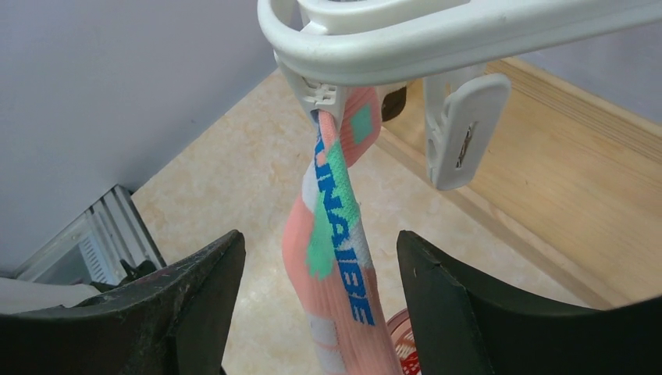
(1) If the fingertips moved straight toward the white clip at (x=318, y=95) and could travel 3 centimeters, would they fall short of it? Yes or no?
Solution: Yes
(2) Camera directions only: what left/right, up/down and forward/back move takes the white clip at (x=318, y=95) to the pink sock at (x=329, y=269)? In centimetres, please.
Solution: Right by 0.4 centimeters, down by 7.1 centimeters, forward by 1.8 centimeters
